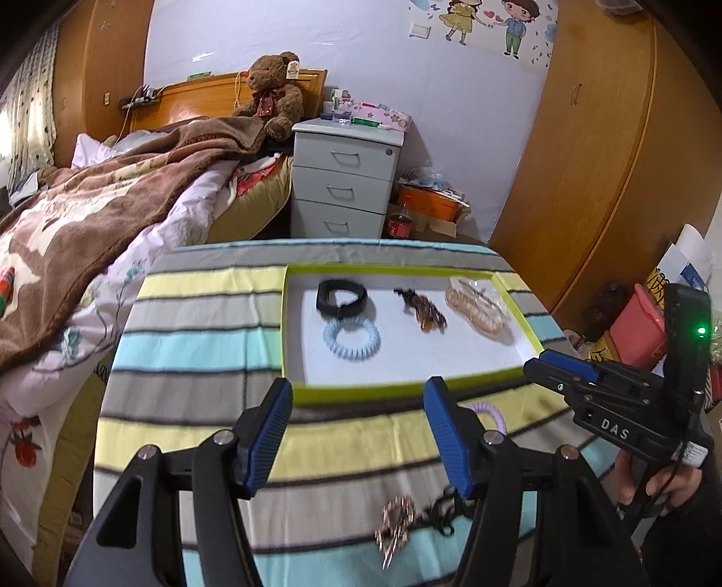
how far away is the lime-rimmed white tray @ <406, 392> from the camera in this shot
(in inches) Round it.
9 inches
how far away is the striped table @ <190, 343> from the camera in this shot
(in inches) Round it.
9 inches
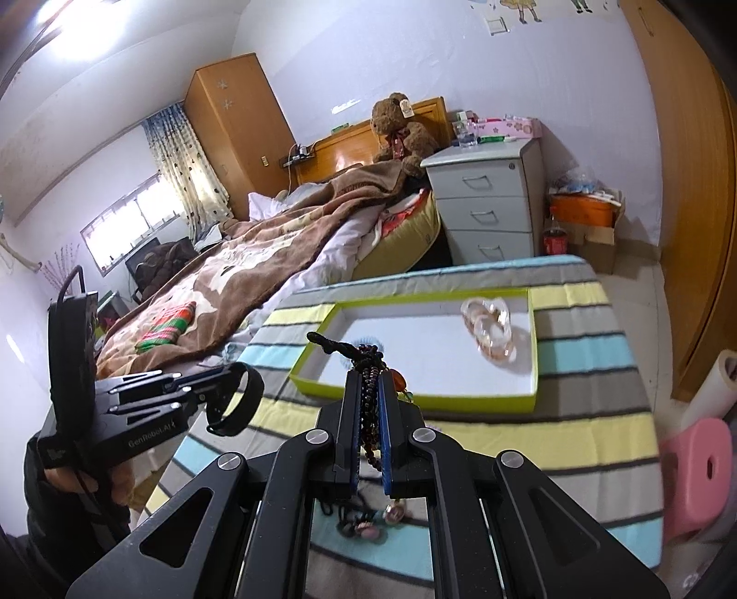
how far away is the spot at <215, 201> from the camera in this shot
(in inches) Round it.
95 inches
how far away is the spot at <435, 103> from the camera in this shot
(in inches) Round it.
43 inches
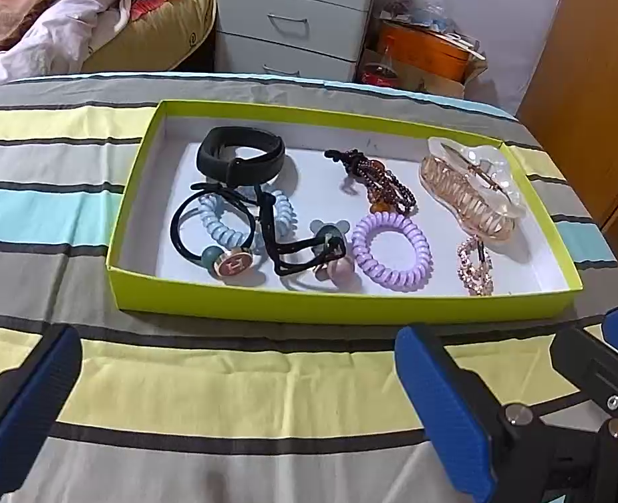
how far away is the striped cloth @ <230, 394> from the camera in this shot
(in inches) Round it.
7 inches
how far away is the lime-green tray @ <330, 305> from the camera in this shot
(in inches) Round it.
8 inches
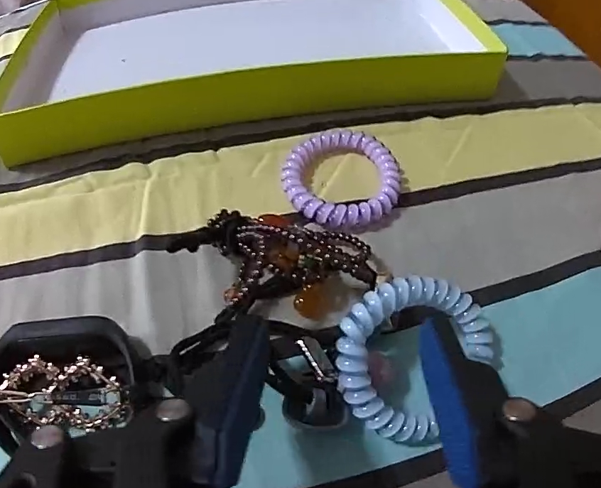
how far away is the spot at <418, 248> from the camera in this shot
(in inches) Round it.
7 inches
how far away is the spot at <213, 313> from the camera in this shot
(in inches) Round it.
6 inches
